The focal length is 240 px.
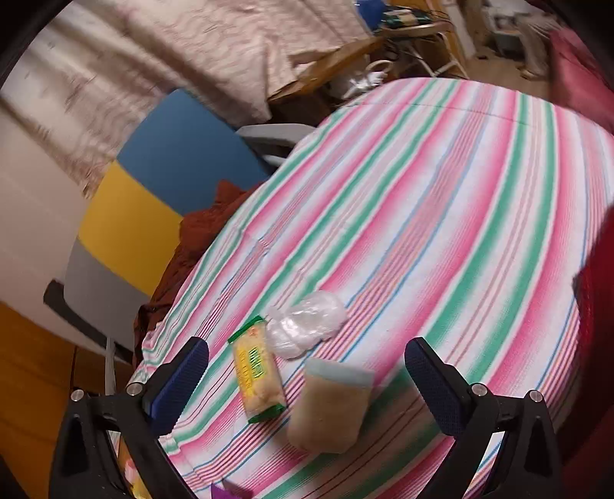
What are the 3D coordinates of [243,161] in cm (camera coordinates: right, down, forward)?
(-23.4, -40.6, 80.6)

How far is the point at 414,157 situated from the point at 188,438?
471 mm

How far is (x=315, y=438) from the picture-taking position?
5.20 inches

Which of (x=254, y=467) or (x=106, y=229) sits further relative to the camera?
(x=106, y=229)

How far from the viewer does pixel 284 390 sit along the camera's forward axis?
0.20 m

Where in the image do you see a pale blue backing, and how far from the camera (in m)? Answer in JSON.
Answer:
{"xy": [339, 372], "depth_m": 0.148}

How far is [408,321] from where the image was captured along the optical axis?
0.563 ft

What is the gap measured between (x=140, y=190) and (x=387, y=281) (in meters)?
0.90

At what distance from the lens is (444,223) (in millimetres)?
187

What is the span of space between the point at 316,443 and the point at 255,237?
28.1cm

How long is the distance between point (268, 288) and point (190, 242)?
0.792 ft

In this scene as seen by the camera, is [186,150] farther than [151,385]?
Yes

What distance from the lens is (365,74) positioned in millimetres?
641

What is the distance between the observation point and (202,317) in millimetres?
337

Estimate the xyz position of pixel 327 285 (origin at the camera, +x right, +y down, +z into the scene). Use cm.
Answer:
(2.1, 1.6, 23.6)

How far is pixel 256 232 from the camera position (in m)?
0.34

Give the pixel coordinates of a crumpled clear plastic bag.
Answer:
(303,326)

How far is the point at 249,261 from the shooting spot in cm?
32.5

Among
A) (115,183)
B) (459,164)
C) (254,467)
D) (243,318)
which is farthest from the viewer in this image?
(115,183)
